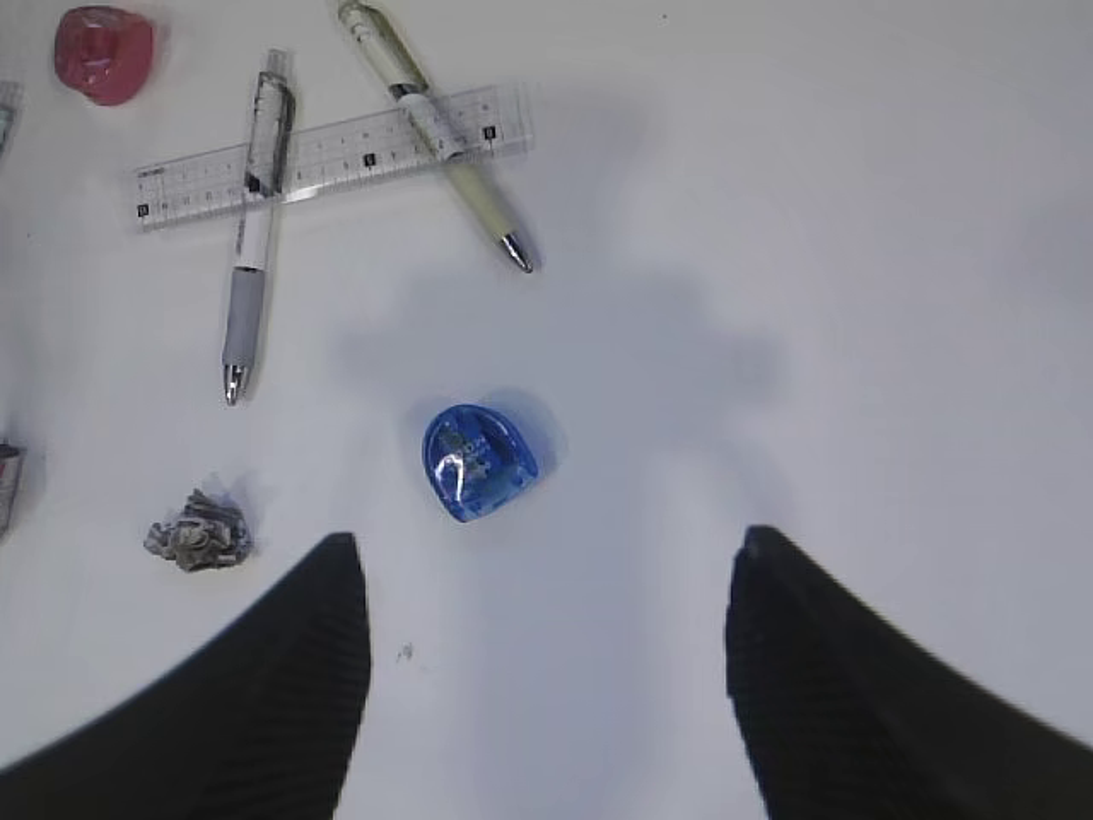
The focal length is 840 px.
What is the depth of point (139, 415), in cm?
35.1
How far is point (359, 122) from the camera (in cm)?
34.7
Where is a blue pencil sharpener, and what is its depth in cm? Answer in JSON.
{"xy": [475, 456], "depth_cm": 30.5}
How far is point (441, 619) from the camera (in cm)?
31.8
